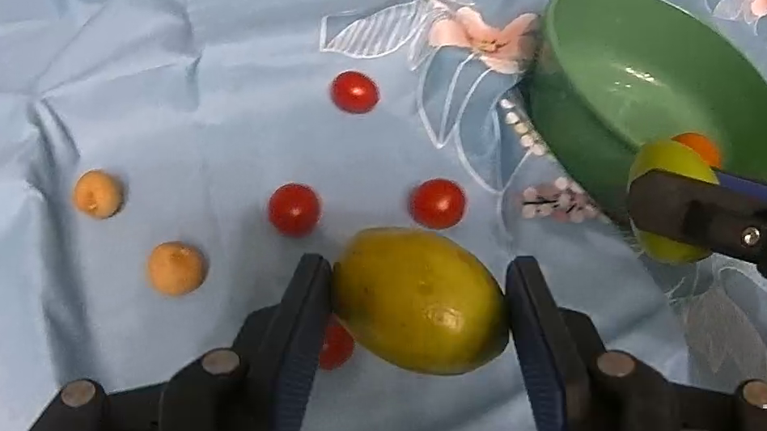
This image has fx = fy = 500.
- Exceeds 8 cm in width: the yellow-green fruit?
- no
- The green bowl or the blue floral cloth, which one's closer?
- The blue floral cloth, it seems.
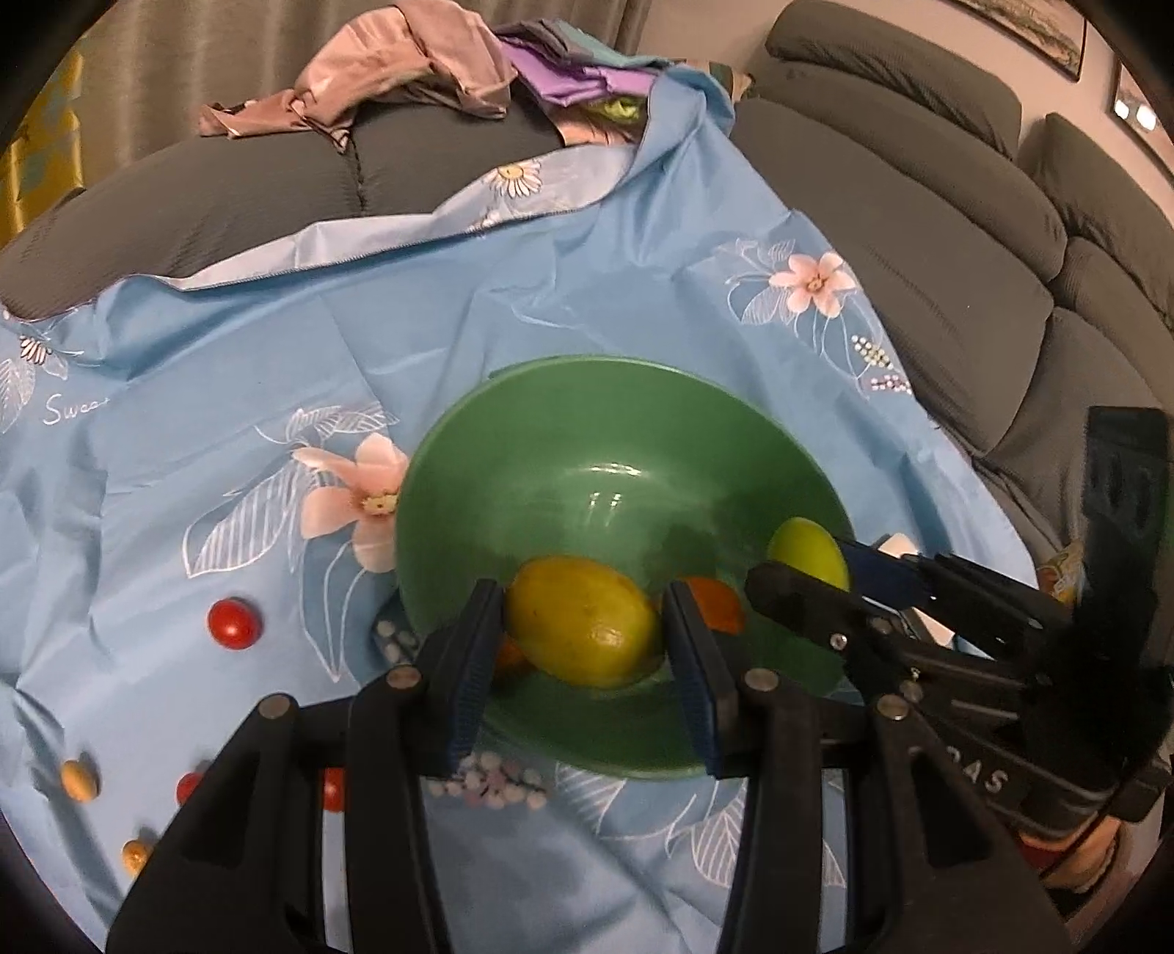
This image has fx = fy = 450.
- Exceeds 2.5 cm in width: the yellow fruit?
- yes
- The yellow fruit or the bowl, which one's closer?
- The yellow fruit, it seems.
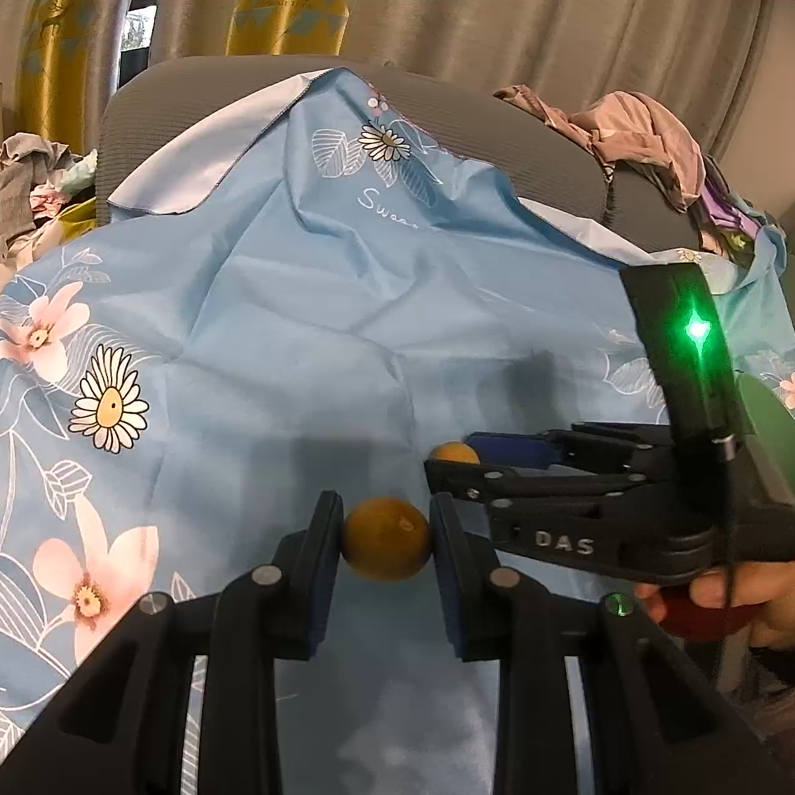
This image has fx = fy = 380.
- Exceeds 1 cm in width: the small round yellow-brown fruit?
- yes
- The grey sofa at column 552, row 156 or the small round yellow-brown fruit, which one's closer?
- The small round yellow-brown fruit, it seems.
